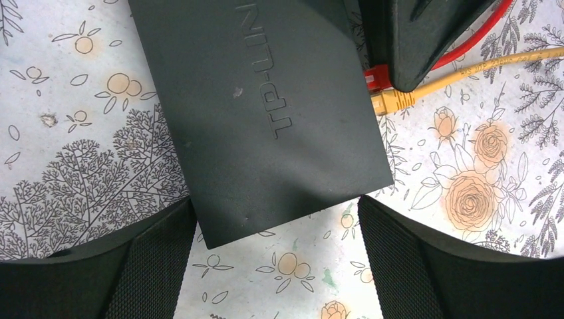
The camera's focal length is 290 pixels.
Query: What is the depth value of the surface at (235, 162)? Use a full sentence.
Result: From the viewpoint of this photo, the surface at (235, 162) is 13.3 cm away.
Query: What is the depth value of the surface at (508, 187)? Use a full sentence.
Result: From the viewpoint of this photo, the surface at (508, 187) is 19.5 cm away.
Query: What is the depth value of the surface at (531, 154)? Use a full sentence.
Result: From the viewpoint of this photo, the surface at (531, 154) is 19.9 cm away.
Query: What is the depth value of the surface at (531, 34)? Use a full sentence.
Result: From the viewpoint of this photo, the surface at (531, 34) is 19.8 cm away.
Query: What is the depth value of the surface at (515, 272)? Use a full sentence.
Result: From the viewpoint of this photo, the surface at (515, 272) is 5.0 cm away.
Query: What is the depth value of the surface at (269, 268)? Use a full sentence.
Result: From the viewpoint of this photo, the surface at (269, 268) is 16.1 cm away.
